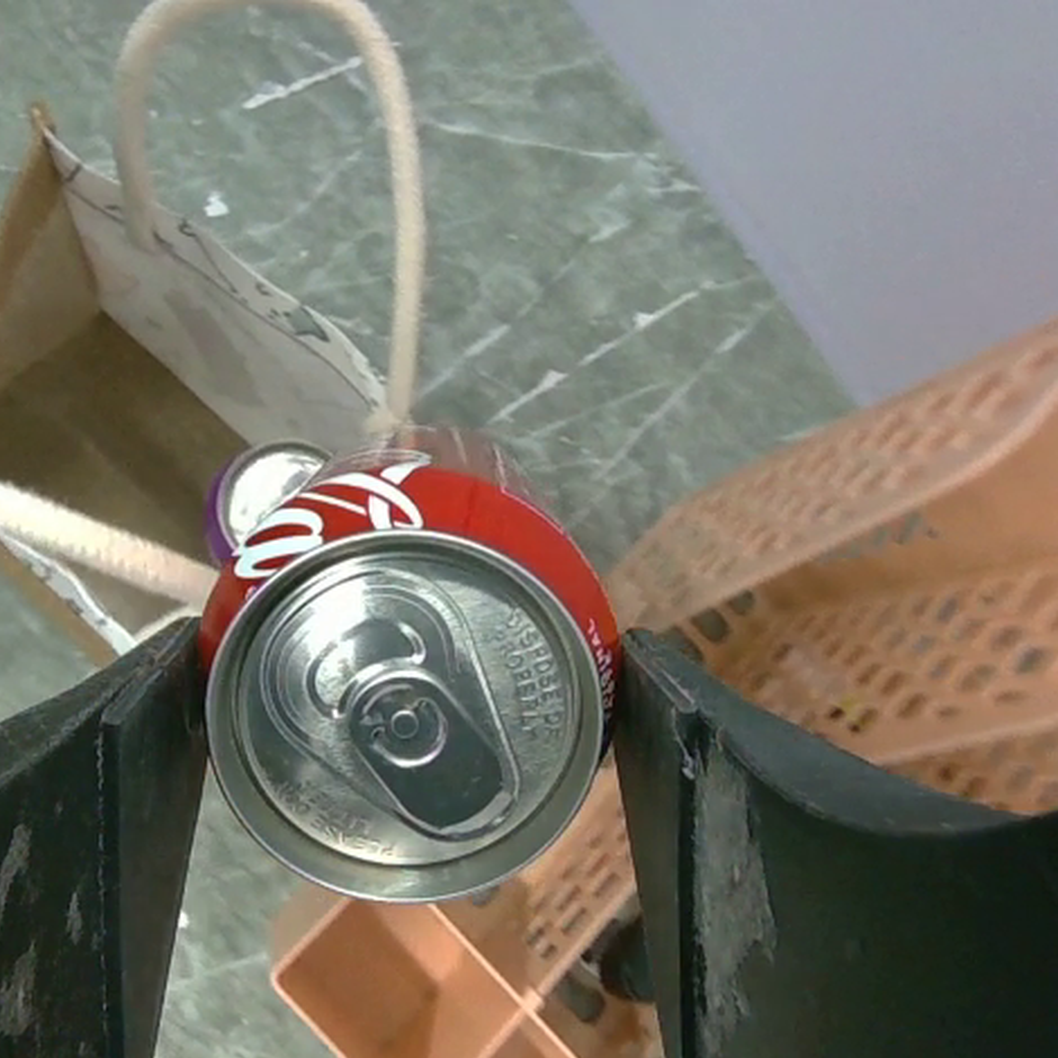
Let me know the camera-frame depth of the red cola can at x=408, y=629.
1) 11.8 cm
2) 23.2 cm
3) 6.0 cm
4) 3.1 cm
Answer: 1) 11.8 cm
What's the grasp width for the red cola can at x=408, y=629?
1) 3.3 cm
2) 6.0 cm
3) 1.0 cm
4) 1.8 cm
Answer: 2) 6.0 cm
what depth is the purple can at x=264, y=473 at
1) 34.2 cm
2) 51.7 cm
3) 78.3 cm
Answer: 1) 34.2 cm
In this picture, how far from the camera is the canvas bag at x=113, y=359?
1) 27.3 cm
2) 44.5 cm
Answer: 2) 44.5 cm
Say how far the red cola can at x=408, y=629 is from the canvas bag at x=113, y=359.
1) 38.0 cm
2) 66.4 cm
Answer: 1) 38.0 cm
